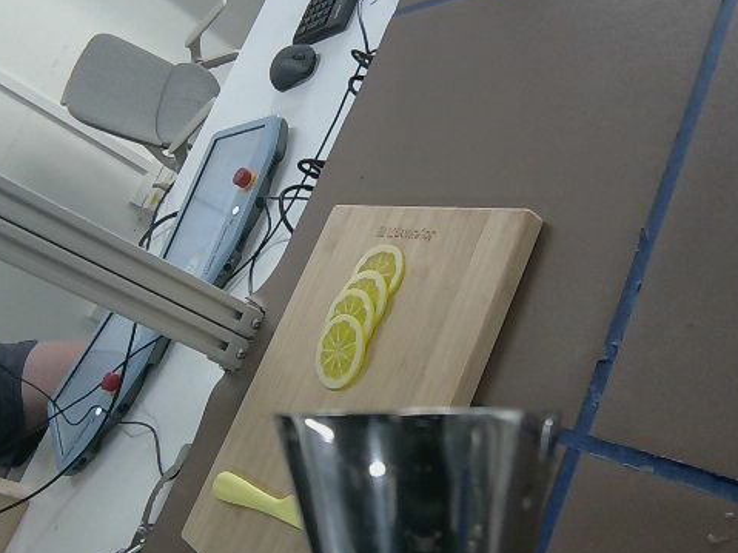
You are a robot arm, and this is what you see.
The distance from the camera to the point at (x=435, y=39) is 0.721 metres.
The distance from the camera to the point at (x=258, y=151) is 1.096 metres.
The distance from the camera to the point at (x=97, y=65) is 2.049 metres.
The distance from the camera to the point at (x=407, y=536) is 0.124 metres.
